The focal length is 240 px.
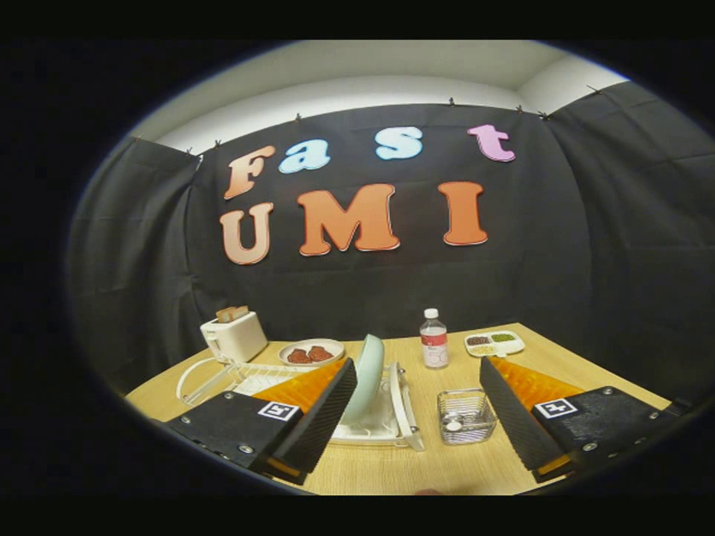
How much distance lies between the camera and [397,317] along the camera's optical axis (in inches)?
31.10

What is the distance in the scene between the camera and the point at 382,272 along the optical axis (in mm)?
790

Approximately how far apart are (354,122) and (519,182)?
2.197 ft

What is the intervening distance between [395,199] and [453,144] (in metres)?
0.32

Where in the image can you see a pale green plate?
(366, 380)

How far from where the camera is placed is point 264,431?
60mm

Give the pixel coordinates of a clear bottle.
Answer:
[434,339]

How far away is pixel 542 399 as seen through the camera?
0.211ft

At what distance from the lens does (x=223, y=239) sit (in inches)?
36.35

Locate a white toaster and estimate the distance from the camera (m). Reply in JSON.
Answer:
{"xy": [234, 336], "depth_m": 0.630}

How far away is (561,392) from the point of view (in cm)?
6.3

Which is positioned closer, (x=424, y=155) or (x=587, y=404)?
(x=587, y=404)

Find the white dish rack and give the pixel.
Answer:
[393,418]

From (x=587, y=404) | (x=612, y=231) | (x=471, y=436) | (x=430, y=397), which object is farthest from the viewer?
(x=612, y=231)

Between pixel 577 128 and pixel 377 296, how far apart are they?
1.13m

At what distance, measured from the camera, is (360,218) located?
0.79 metres

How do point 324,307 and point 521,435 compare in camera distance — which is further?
point 324,307

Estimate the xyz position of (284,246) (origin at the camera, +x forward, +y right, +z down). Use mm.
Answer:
(861, -267, -92)

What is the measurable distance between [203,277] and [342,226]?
0.69 m

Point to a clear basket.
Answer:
(465, 415)

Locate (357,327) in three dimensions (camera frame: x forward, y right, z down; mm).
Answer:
(821, -4, 236)

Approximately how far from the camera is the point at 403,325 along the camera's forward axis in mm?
787

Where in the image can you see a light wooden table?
(389, 469)
